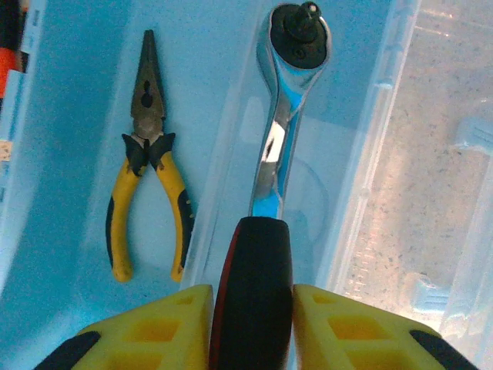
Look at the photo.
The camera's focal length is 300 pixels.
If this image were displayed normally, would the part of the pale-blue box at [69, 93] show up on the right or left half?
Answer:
left
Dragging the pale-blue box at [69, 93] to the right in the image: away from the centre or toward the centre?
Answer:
toward the centre
